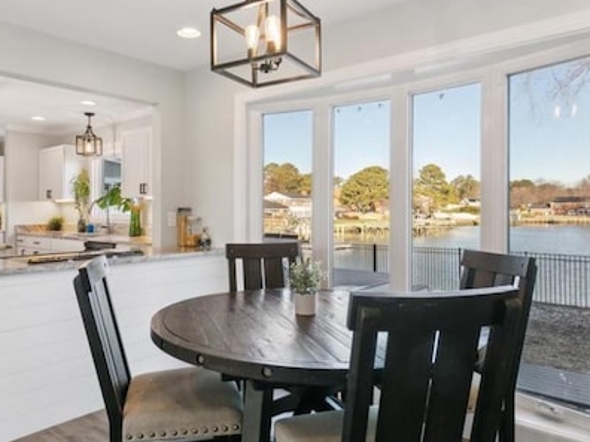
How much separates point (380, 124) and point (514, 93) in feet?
2.65

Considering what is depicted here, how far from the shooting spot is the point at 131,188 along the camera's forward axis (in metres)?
4.87

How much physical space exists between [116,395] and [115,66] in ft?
8.92

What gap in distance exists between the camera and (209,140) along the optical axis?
12.8 ft

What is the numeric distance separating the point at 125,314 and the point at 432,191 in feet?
7.29

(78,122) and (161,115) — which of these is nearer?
(161,115)

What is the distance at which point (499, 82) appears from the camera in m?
2.72

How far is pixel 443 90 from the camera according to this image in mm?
2939

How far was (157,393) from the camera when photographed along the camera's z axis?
5.91ft

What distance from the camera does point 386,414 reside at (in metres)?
1.19

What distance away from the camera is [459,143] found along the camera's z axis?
289 cm

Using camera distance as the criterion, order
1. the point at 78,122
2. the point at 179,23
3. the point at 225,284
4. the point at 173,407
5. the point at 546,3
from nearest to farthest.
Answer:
the point at 173,407, the point at 546,3, the point at 179,23, the point at 225,284, the point at 78,122

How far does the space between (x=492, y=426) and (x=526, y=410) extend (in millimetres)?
1547

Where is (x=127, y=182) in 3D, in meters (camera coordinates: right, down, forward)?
(-1.89, -0.43, 4.94)

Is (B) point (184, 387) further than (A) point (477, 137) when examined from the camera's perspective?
No

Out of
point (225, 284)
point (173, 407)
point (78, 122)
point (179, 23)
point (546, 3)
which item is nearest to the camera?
point (173, 407)

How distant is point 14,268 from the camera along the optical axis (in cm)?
246

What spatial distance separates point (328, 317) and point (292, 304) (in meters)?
0.31

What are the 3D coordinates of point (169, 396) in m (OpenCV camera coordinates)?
(-0.51, 0.71, 1.78)

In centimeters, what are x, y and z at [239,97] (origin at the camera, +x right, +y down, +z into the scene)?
(-46, -100, 366)

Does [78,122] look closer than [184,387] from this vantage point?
No

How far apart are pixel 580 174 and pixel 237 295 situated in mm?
1896

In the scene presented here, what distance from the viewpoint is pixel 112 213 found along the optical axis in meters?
6.10
